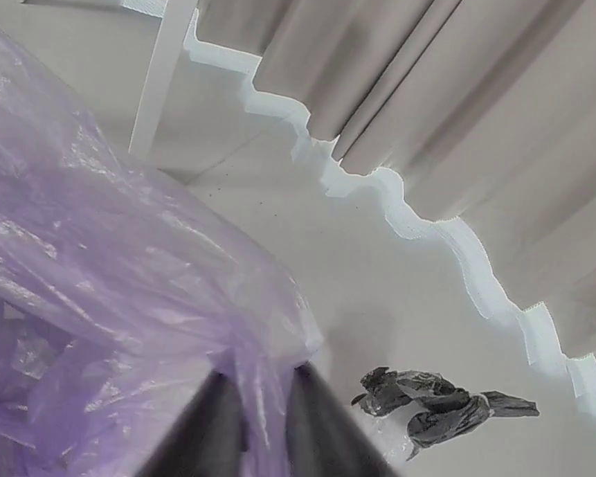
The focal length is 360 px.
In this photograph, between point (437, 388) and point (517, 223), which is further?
point (517, 223)

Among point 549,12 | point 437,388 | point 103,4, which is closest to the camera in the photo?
point 437,388

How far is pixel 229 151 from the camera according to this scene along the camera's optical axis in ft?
1.780

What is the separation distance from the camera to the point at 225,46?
652 mm

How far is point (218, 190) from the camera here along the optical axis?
0.489 metres

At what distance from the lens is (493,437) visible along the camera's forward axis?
48.3 centimetres

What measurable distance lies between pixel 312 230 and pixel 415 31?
32.6 cm

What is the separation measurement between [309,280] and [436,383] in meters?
0.209

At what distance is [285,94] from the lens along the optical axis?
0.646m

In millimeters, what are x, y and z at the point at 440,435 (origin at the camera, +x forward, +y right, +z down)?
(287, 123, 171)

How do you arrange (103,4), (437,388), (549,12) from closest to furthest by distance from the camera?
(437,388) → (549,12) → (103,4)

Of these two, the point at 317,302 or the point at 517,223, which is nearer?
the point at 317,302

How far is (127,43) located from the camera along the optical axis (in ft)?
1.837

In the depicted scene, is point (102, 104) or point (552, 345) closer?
point (102, 104)

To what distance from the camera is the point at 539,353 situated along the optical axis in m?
0.651

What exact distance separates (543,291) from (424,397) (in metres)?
0.421

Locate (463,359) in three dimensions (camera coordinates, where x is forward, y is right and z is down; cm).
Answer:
(54.3, 26.0, 19.5)

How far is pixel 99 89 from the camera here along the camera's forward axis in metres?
0.472

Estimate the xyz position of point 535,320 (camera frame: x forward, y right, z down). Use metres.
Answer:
(0.675, 0.486, 0.180)

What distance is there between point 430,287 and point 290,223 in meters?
0.266

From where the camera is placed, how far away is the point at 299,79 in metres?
0.622

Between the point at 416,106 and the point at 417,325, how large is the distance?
0.326 m

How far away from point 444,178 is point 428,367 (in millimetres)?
303
